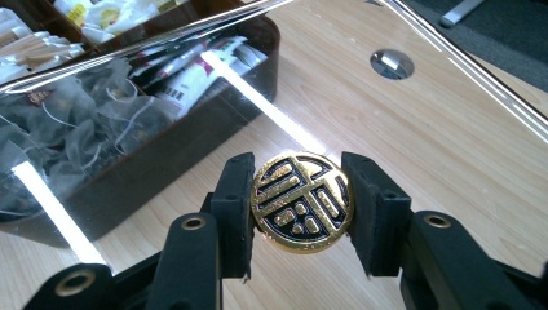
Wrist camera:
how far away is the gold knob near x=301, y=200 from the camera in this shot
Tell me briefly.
The gold knob near x=301, y=200 sits 8.7 cm from the camera.
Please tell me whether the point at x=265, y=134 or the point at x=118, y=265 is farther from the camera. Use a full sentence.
As for the point at x=265, y=134 and the point at x=118, y=265, the farther away is the point at x=265, y=134.
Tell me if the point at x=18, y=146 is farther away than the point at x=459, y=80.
no
